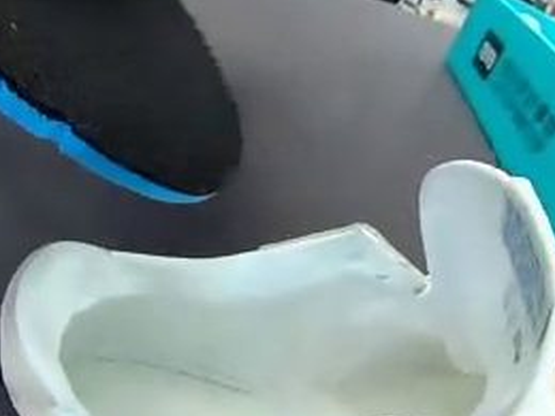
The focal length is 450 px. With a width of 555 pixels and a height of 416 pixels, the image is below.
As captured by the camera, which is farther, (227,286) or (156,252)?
(156,252)

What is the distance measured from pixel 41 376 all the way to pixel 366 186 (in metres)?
0.29

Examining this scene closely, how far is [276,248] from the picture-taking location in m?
0.16

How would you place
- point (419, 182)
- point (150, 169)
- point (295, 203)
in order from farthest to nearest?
1. point (419, 182)
2. point (295, 203)
3. point (150, 169)

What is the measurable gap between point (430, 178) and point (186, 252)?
0.583 ft

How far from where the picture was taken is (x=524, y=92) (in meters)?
0.41

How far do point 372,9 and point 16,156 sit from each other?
0.61 metres

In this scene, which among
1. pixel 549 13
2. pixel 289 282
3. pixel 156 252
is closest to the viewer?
pixel 289 282

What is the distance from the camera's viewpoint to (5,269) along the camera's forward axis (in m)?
0.24

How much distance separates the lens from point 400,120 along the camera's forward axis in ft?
1.46

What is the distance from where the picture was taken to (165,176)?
0.08 metres

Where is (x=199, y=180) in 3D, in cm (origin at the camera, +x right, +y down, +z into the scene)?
(-1.6, -0.6, 9.3)

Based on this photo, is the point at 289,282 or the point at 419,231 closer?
the point at 289,282

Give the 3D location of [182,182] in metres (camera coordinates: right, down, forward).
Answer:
(-0.018, -0.005, 0.087)

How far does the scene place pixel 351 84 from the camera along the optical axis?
47.4cm

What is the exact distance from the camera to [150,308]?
0.515 ft

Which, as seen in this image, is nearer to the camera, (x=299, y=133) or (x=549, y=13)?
(x=299, y=133)

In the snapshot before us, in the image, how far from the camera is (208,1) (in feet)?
1.90

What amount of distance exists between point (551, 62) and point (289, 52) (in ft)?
0.92

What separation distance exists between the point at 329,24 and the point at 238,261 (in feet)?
1.73

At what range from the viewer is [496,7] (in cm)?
47.9

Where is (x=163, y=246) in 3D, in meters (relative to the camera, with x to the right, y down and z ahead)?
(-0.070, 0.022, 0.271)

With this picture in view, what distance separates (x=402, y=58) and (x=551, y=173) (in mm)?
283
